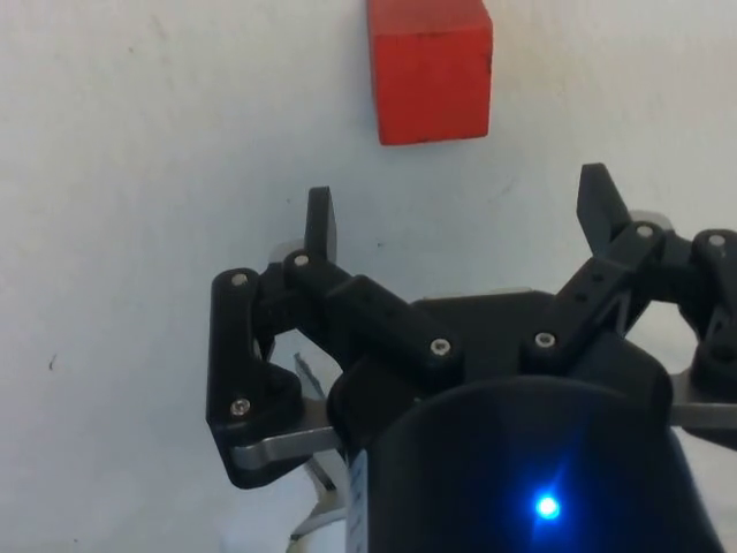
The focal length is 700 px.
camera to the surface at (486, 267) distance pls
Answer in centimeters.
I'd estimate 42.4 cm.

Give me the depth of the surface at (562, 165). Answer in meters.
It's about 0.381 m away.

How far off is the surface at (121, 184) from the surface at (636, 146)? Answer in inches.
It's about 10.8 in.

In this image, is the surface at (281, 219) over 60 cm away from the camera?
no

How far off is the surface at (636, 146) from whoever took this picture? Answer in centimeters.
37.7 cm or so.

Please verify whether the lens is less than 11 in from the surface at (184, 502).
no

